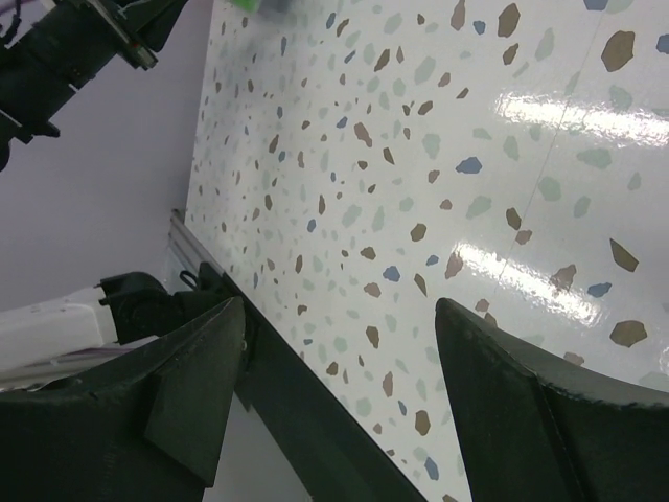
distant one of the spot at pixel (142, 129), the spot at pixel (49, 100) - the spot at pixel (142, 129)
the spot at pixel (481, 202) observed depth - 26.3 cm
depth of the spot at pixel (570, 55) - 22.0 cm
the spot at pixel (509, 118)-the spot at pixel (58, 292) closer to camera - the spot at pixel (509, 118)
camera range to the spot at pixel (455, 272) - 27.9 cm
